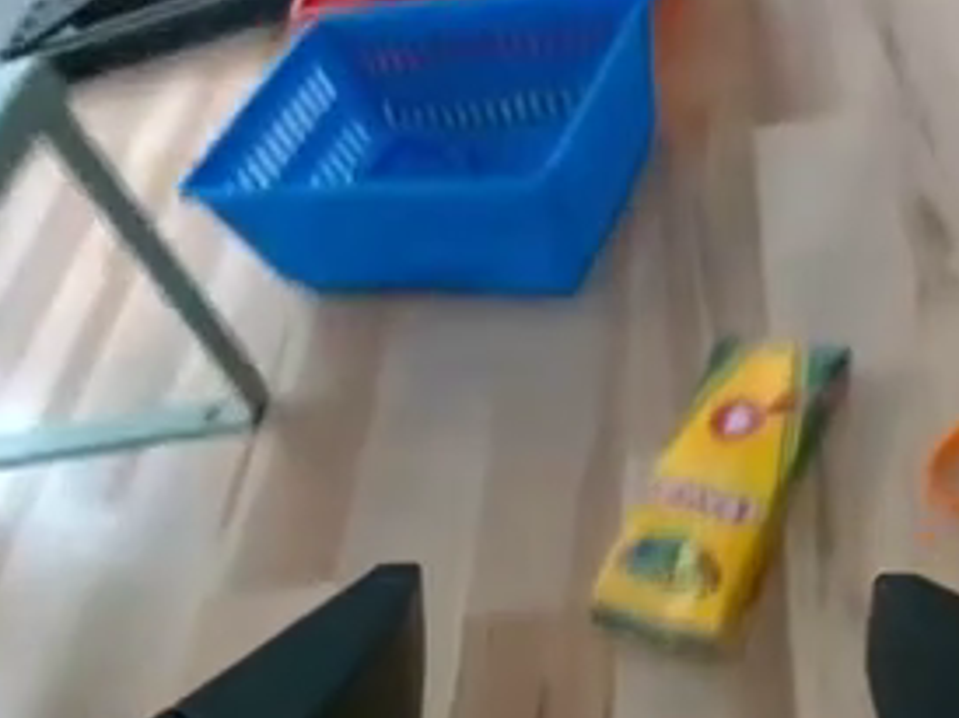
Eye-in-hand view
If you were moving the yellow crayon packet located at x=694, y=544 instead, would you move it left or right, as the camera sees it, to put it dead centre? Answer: left
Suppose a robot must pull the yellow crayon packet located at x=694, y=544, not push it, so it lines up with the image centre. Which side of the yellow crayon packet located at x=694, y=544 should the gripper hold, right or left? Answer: left
